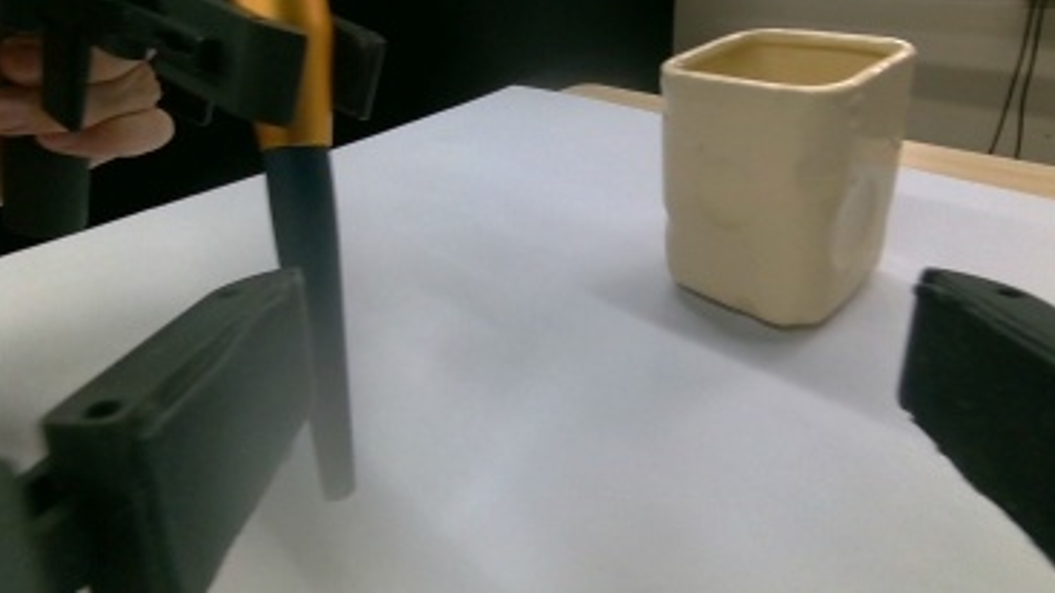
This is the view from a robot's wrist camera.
Would turning the camera to the right make the cream square cup drift toward the edge of the frame?
no
Nudging the cream square cup so it sits further from the image's vertical centre line means moving it which way, left or right?
right
